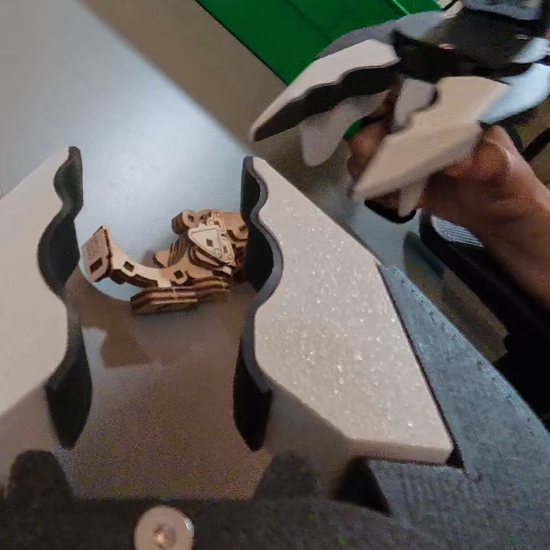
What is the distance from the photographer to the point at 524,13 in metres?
0.277

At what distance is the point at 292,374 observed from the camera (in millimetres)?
76

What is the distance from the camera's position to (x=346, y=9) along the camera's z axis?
1.200 feet

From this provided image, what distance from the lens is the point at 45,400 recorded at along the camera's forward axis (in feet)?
0.218

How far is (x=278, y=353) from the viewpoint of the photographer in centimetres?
7.9

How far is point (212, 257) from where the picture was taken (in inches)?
7.87

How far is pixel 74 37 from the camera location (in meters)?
0.246

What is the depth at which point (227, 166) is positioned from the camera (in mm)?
290
